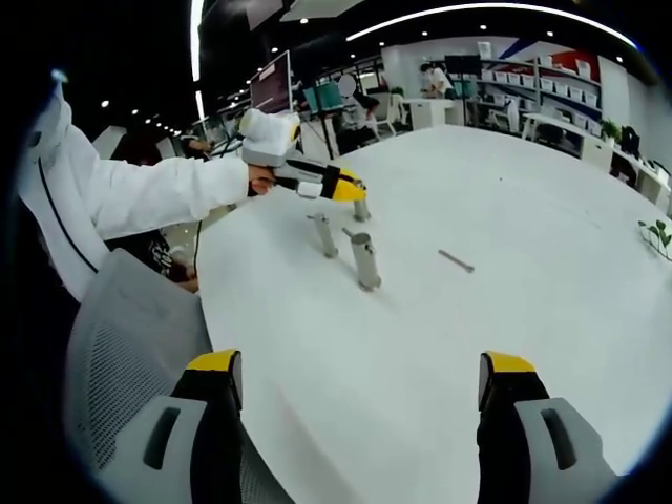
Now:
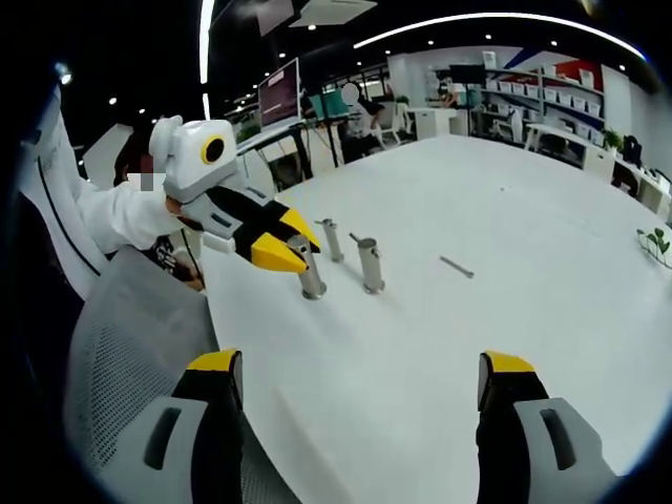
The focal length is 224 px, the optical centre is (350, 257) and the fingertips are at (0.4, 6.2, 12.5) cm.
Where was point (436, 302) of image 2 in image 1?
[434, 299]
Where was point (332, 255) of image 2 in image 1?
[325, 250]
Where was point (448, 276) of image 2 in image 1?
[446, 270]
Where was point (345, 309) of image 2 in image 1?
[341, 305]
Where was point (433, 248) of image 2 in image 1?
[431, 241]
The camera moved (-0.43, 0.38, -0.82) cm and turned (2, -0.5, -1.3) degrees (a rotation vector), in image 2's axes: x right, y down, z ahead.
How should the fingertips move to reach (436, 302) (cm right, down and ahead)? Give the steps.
In image 1: (434, 299)
Lens distortion: small
Without the rotation = (434, 299) rotated by (-2, 0.5, 1.3) degrees = (436, 309)
Parallax in y = 309 - 302 = 7 px, too small to triangulate
Depth ~ 22.6 cm
Right of the camera ~ 9.3 cm
Down from the camera ~ 4.9 cm
Offset = (right, down, depth) - fingertips = (9.3, 4.9, 22.6) - (0.4, 6.2, 12.5) = (8.9, -1.3, 10.1) cm
Would the fingertips close on that exact spot? no
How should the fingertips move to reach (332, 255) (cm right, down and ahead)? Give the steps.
In image 1: (325, 250)
Lens distortion: small
Without the rotation = (325, 250) rotated by (-2, 0.5, 1.3) degrees = (327, 257)
Parallax in x = 327 - 332 = -5 px, too small to triangulate
Depth ~ 30.7 cm
Right of the camera = (x - centre x) * depth / focal length = (332 - 350) * 30.7 / 224 = -2.5 cm
Down from the camera = (y - centre y) * depth / focal length = (255 - 257) * 30.7 / 224 = -0.3 cm
Offset = (right, down, depth) - fingertips = (-2.5, -0.3, 30.7) - (0.4, 6.2, 12.5) = (-2.9, -6.5, 18.2) cm
Would the fingertips close on that exact spot? no
